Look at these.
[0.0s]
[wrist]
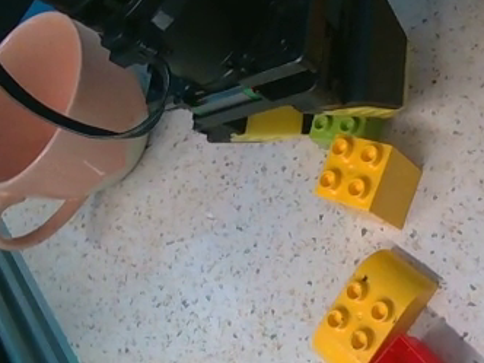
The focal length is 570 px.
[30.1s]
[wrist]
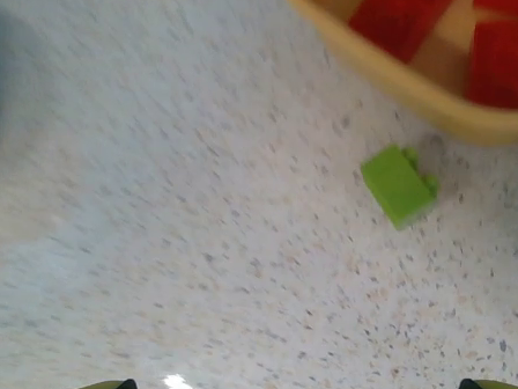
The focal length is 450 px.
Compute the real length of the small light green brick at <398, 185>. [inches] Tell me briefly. 1.3 in or so.
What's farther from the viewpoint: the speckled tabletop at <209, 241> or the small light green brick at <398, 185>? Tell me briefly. The speckled tabletop, by depth.
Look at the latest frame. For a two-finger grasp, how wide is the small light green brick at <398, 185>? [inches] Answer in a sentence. That'd be about 0.9 in.
